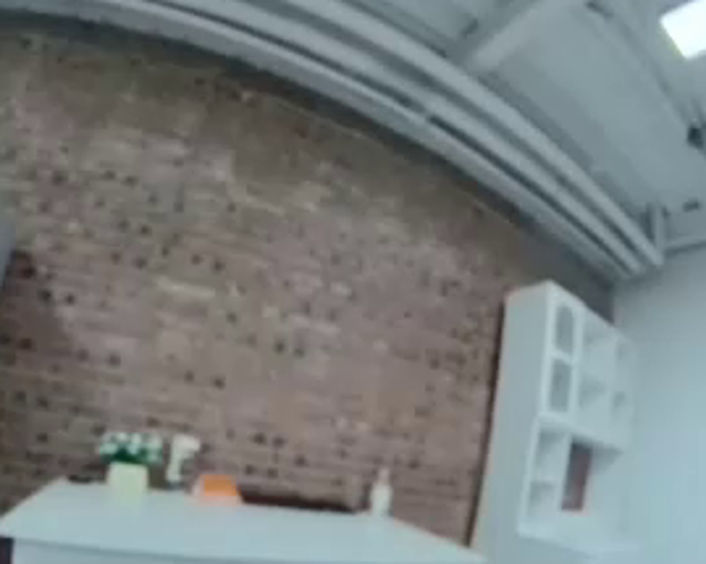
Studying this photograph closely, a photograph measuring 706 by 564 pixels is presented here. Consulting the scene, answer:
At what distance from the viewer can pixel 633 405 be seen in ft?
7.257

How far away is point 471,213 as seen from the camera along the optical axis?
2.136 metres

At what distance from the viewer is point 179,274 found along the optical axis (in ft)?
4.301

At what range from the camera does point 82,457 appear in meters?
0.969

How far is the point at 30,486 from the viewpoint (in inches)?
33.78

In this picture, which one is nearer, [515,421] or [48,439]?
[48,439]

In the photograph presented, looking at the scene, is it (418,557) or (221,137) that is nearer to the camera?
(418,557)

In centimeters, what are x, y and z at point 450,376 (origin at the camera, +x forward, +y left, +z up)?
(177.9, -45.2, -41.5)

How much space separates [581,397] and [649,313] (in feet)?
3.201

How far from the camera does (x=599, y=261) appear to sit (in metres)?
2.650

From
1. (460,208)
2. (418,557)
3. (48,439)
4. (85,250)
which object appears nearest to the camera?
(418,557)

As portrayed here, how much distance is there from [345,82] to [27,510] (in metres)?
1.849

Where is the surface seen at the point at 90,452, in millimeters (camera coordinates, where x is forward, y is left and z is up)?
(987, 820, -474)

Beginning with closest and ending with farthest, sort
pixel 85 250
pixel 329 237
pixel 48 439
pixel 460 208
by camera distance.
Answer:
pixel 48 439
pixel 85 250
pixel 329 237
pixel 460 208

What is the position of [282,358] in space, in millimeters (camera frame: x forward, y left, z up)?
(1402, 255, -266)

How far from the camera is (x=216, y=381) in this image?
1.260 m

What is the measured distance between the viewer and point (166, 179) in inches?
54.54

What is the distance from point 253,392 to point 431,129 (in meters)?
1.444

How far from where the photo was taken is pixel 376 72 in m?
1.718

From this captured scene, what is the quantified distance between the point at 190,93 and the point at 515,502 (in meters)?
2.144

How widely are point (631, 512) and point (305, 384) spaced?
84.29 inches

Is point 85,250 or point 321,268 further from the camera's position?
point 321,268

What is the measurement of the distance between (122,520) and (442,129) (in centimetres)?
202.7
